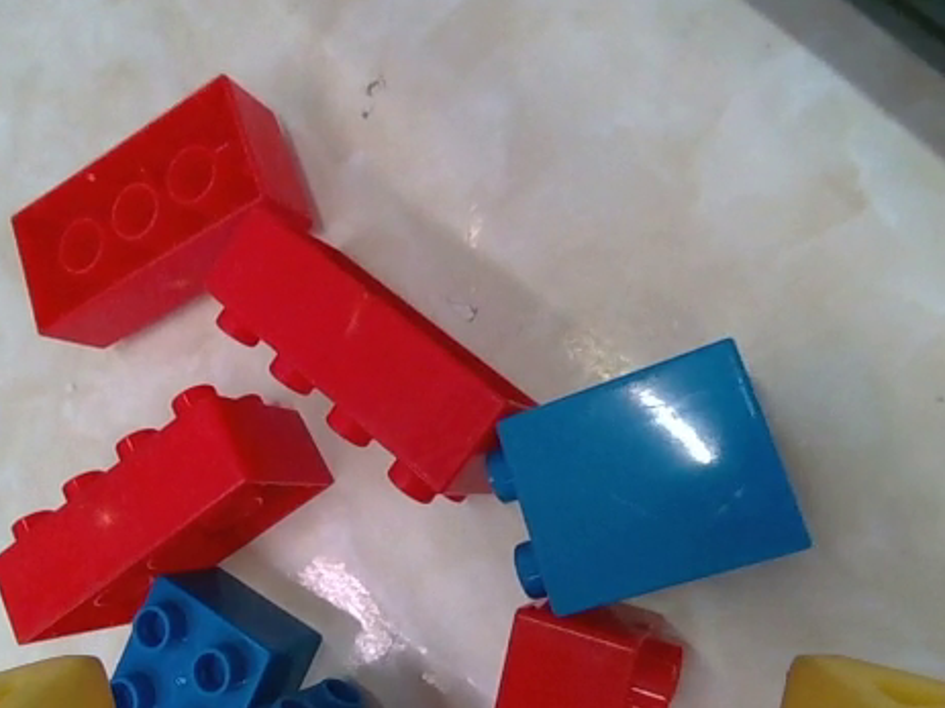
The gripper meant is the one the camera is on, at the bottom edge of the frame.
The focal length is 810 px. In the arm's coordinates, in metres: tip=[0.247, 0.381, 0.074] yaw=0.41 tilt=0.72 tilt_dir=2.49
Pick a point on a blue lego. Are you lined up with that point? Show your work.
Blue lego: at (650, 478)
Where the gripper would land if lowered vertically: (530, 655)
Gap right in the image ≈ 0.019 m
Gap up in the image ≈ 0.027 m
Image right, in the arm's axes = (cos(yaw), sin(yaw)) = (cos(0.41), sin(0.41)) = (0.917, 0.399)
Image up, in the arm's axes = (-sin(yaw), cos(yaw)) = (-0.399, 0.917)
Move = gap right * image right + gap up * image up = 0.019 * (0.917, 0.399) + 0.027 * (-0.399, 0.917) = (0.007, 0.032) m
New position = tip + move = (0.247, 0.381) + (0.007, 0.032) = (0.254, 0.413) m
Length of the move = sqrt(0.007^2 + 0.032^2) = 0.033 m
Lined up (within 0.02 m)? 0.033 >= 0.02, so no
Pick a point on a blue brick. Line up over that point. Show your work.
Blue brick: at (213, 651)
Where the gripper would land if lowered vertically: (530, 655)
Gap right in the image ≈ -0.064 m
Gap up in the image ≈ -0.004 m
Image right, in the arm's axes = (cos(yaw), sin(yaw)) = (cos(0.41), sin(0.41)) = (0.917, 0.399)
Image up, in the arm's axes = (-sin(yaw), cos(yaw)) = (-0.399, 0.917)
Move = gap right * image right + gap up * image up = -0.064 * (0.917, 0.399) + (-0.004) * (-0.399, 0.917) = (-0.057, -0.029) m
New position = tip + move = (0.247, 0.381) + (-0.057, -0.029) = (0.190, 0.352) m
Length of the move = sqrt((-0.057)^2 + (-0.029)^2) = 0.064 m
Already lined up (within 0.02 m)? 0.064 >= 0.02, so no
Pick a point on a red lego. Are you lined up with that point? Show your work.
Red lego: at (119, 243)
Where the gripper would land if lowered vertically: (530, 655)
Gap right in the image ≈ -0.093 m
Gap up in the image ≈ 0.081 m
Image right, in the arm's axes = (cos(yaw), sin(yaw)) = (cos(0.41), sin(0.41)) = (0.917, 0.399)
Image up, in the arm's axes = (-sin(yaw), cos(yaw)) = (-0.399, 0.917)
Move = gap right * image right + gap up * image up = -0.093 * (0.917, 0.399) + 0.081 * (-0.399, 0.917) = (-0.118, 0.037) m
New position = tip + move = (0.247, 0.381) + (-0.118, 0.037) = (0.129, 0.418) m
Length of the move = sqrt((-0.118)^2 + 0.037^2) = 0.124 m
Lined up (within 0.02 m)? 0.124 >= 0.02, so no
